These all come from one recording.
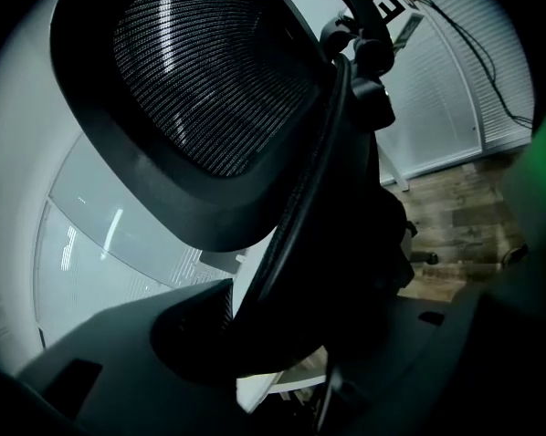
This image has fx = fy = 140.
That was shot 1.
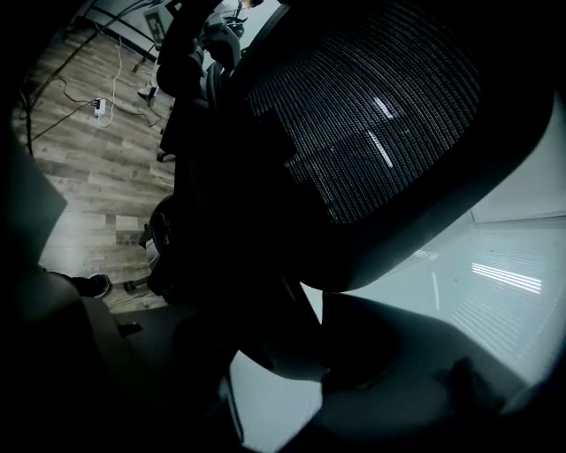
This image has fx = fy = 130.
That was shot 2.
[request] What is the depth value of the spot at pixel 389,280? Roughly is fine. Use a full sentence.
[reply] The depth of the spot at pixel 389,280 is 79 centimeters.
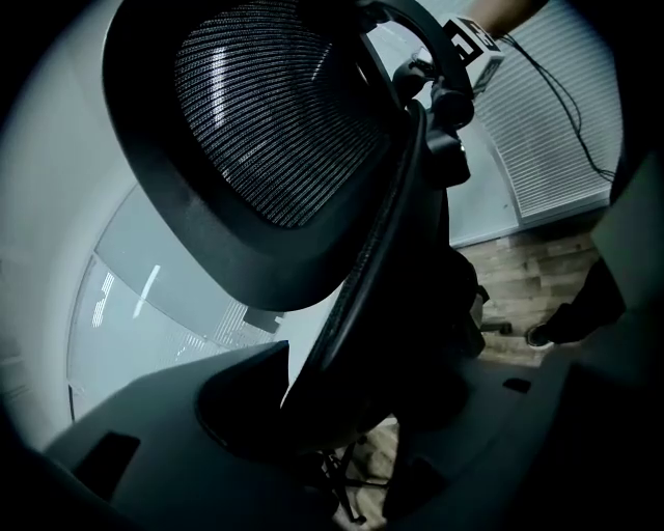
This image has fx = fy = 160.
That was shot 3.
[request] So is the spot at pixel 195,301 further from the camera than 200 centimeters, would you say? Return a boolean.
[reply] False
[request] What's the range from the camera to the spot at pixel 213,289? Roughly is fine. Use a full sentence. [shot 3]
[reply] The spot at pixel 213,289 lies at roughly 92 centimeters from the camera.
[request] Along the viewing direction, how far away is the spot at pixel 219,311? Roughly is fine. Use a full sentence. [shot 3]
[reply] Looking through the camera, the spot at pixel 219,311 is about 92 centimeters away.
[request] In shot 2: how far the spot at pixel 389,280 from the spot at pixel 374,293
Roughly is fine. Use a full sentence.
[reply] A straight line from the spot at pixel 389,280 to the spot at pixel 374,293 would be 18 centimeters long.
